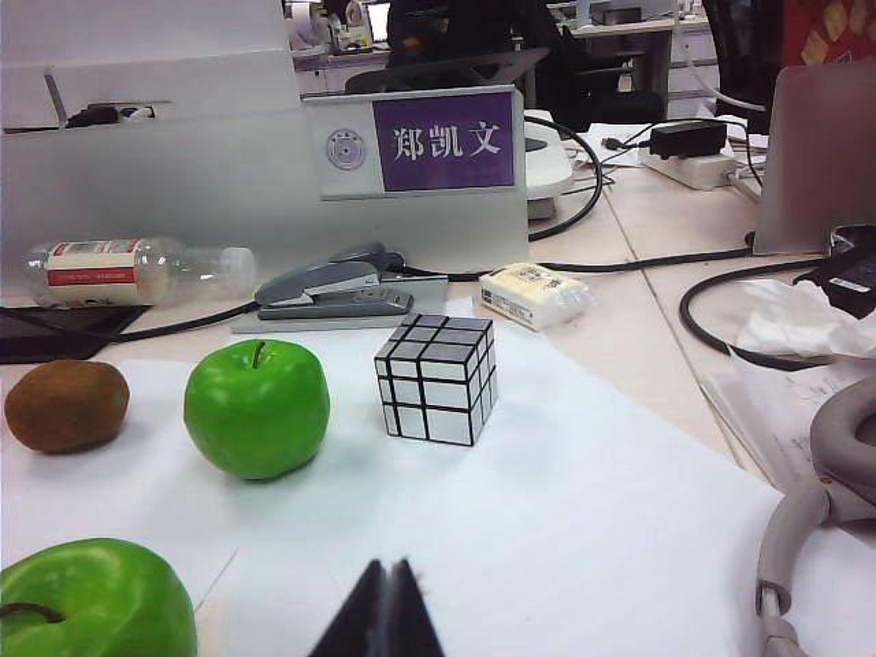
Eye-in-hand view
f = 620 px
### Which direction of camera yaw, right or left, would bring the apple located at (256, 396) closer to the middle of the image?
left

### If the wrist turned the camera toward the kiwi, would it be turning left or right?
left

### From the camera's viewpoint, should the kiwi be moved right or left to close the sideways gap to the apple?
right

